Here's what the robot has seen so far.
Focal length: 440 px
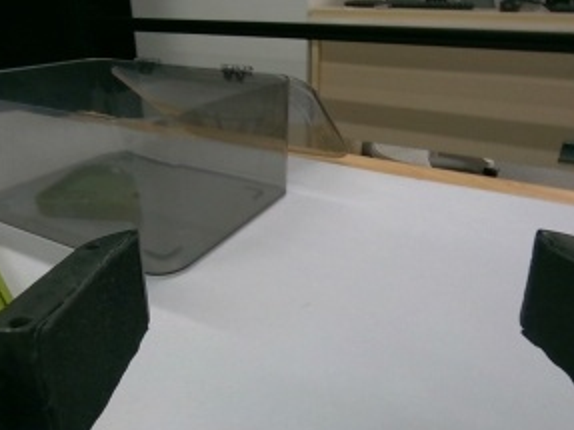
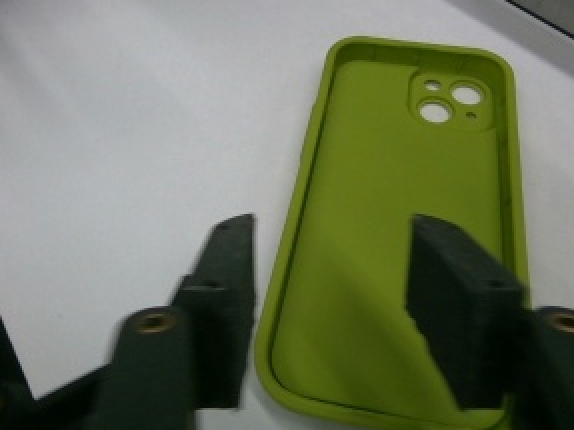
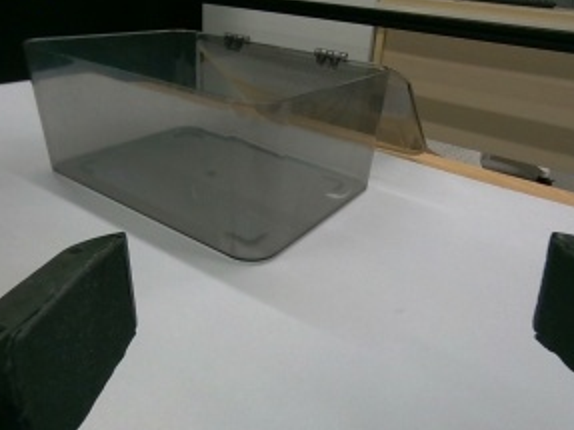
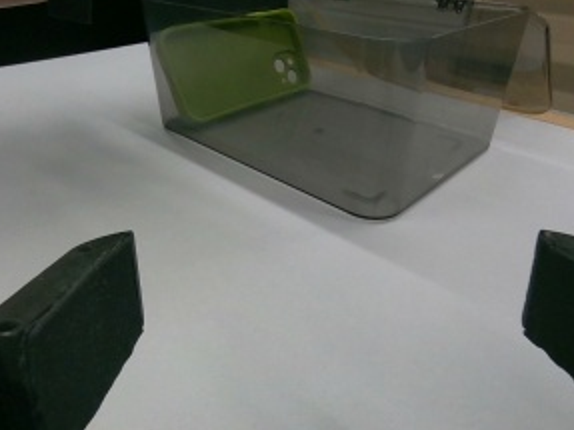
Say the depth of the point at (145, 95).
It's 0.44 metres away.

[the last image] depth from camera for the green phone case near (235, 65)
I'd estimate 0.27 metres.

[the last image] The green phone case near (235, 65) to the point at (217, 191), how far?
Looks like 0.08 metres.

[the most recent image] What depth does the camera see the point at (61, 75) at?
Looks like 0.50 metres.

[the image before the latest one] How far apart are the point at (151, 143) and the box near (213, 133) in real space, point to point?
It's about 0.05 metres.

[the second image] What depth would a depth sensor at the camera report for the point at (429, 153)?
Maybe 0.17 metres.

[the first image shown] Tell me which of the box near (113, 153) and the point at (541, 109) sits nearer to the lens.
The box near (113, 153).

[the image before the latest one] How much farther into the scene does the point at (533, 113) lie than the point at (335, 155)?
It's 0.99 metres farther away.

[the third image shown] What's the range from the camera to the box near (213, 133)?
Around 0.23 metres.

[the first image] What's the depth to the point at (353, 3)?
Estimated at 1.56 metres.

